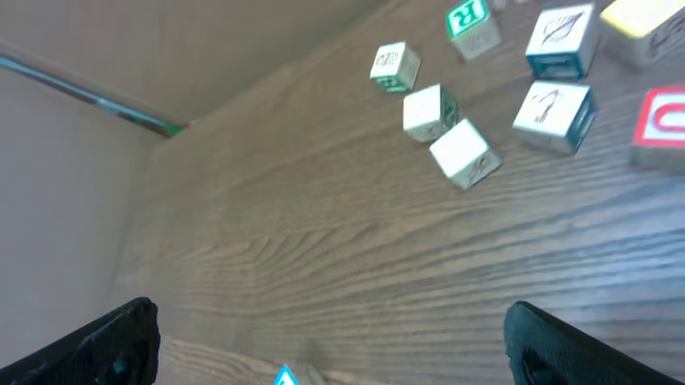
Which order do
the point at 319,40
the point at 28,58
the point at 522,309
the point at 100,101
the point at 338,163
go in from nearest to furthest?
the point at 522,309 < the point at 338,163 < the point at 319,40 < the point at 28,58 < the point at 100,101

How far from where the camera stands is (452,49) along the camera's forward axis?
11.68 inches

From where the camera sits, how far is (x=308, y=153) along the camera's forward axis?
389mm

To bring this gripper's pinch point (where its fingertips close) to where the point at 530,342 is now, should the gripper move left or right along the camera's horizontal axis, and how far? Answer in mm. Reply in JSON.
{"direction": "right", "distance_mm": 47}

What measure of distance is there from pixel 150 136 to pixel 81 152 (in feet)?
0.508

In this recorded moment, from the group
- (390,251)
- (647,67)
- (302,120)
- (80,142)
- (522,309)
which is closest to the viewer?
(522,309)

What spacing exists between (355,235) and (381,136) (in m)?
0.095

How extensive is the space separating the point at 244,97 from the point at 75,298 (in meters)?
0.523

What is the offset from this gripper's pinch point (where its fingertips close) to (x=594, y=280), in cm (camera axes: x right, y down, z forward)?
(13.7, 1.4, 8.9)

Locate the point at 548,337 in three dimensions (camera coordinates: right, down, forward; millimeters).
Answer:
(47, 33, 78)

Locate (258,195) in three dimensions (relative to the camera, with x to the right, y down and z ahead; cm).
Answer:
(-10.1, 0.6, 43.4)

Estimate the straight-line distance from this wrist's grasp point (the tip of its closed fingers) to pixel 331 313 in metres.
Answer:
0.216

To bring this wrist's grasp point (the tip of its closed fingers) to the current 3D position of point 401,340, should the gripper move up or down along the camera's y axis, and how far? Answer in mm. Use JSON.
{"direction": "down", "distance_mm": 73}

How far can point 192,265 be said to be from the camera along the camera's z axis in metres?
0.497

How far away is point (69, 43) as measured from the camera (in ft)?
1.852

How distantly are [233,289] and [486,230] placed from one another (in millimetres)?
298

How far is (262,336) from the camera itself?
349mm

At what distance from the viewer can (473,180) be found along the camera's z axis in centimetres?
23.9

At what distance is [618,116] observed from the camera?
0.200 meters

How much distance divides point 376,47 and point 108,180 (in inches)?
26.91

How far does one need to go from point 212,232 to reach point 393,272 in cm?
30.7

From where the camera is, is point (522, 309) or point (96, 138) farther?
point (96, 138)

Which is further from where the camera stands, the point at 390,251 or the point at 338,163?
the point at 338,163

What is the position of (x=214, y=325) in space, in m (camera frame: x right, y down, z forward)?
(-0.149, 0.161, 0.412)

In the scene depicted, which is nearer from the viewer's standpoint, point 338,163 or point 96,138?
point 338,163

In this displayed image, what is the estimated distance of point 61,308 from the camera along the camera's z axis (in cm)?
64.7

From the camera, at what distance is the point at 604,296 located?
0.179 m
